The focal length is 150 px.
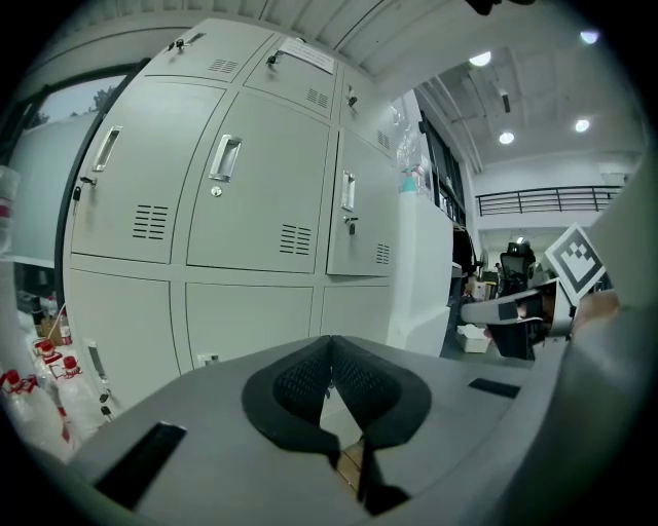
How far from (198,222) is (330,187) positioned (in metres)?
0.309

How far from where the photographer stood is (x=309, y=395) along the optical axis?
7.6 cm

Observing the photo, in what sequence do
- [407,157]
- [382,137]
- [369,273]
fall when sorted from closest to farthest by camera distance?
[369,273] → [382,137] → [407,157]

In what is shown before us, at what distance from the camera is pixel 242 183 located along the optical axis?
10.59 inches

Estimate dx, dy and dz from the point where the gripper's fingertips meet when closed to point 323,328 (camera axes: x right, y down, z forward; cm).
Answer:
(-2.4, 12.1, 27.8)

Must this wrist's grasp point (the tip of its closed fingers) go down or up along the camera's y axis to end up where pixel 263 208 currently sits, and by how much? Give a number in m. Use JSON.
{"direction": "up", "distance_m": 0.164}

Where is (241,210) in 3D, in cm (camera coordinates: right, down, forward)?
(-17.3, -10.2, 27.3)

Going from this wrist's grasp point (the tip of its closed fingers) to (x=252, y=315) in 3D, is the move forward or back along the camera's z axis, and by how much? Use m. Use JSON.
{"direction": "forward", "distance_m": 0.183}

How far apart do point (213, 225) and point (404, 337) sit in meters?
0.647

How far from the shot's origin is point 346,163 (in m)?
0.390

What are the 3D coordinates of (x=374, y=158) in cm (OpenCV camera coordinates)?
(15.5, -35.4, 46.5)

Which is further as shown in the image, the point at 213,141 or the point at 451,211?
the point at 451,211

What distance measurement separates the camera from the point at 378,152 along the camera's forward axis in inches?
18.99

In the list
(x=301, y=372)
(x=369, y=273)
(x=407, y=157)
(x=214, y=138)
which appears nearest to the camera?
(x=301, y=372)

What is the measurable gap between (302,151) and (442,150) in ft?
19.095

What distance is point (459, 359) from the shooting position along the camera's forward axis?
101.3 cm

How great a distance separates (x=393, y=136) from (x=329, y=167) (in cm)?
44.9

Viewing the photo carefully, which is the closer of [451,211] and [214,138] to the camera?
[214,138]

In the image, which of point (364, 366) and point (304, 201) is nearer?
point (364, 366)

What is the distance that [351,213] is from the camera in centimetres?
40.2

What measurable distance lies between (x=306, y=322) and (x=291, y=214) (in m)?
0.256

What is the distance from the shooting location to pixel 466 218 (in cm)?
458.7

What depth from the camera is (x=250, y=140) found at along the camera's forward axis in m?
0.266

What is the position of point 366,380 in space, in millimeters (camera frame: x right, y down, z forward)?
(20, 64, 71)

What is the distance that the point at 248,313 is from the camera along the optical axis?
0.947ft

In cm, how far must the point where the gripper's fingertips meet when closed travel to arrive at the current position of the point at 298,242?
26.3

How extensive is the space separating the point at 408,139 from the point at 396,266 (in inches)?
34.37
